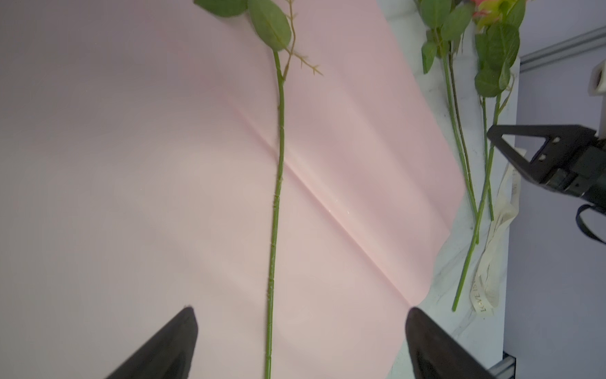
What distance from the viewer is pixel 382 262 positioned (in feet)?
1.114

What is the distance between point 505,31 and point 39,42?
0.480 metres

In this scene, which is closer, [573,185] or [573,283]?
[573,185]

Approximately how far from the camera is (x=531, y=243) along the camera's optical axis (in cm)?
56.4

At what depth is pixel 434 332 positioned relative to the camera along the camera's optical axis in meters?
0.077

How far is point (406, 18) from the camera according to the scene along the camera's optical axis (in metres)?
0.361

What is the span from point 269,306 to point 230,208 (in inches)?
4.27

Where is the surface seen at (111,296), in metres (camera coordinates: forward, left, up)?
(0.186, 0.153, -0.080)

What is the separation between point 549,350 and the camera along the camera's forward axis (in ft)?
1.746

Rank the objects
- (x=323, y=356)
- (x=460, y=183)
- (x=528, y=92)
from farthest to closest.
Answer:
(x=528, y=92)
(x=460, y=183)
(x=323, y=356)

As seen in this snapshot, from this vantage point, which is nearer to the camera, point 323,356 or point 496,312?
point 323,356

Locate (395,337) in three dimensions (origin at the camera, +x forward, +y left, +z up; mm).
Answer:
(356, -143, -214)

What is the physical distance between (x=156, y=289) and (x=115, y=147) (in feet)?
0.378

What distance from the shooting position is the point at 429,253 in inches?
15.66

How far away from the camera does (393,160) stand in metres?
0.349

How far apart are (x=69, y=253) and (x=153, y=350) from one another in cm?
16.4

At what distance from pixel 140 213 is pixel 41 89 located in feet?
0.335

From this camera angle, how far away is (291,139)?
10.35 inches

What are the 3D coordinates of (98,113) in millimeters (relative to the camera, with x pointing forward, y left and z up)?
(181, 158, 55)

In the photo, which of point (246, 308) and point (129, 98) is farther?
point (246, 308)

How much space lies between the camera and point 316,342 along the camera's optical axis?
28.3 centimetres

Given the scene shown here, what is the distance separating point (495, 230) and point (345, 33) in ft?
1.722

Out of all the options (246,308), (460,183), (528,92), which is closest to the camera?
(246,308)
